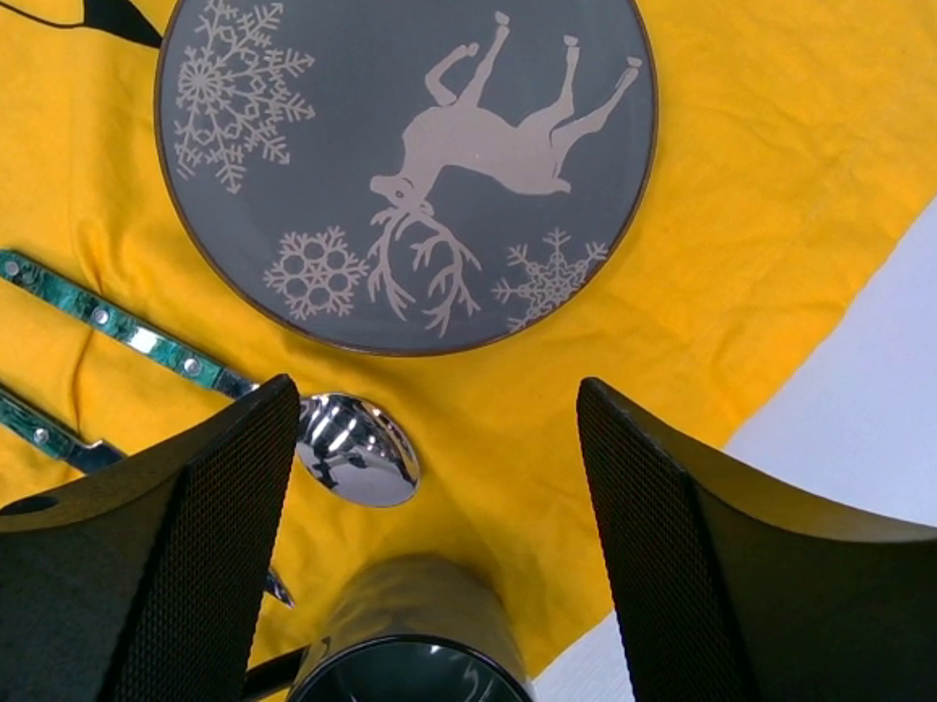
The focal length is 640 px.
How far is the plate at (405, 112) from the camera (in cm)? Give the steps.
True size ≈ 21.0 cm
Edges: (159, 139), (654, 139)
Size in the image = 654 - 159 = 495 px
Distance from the camera = focal length × true size / size in the image = 640 × 21.0 / 495 = 27.2 cm
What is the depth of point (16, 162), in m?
0.280
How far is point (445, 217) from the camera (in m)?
0.279
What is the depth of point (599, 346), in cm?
28.1
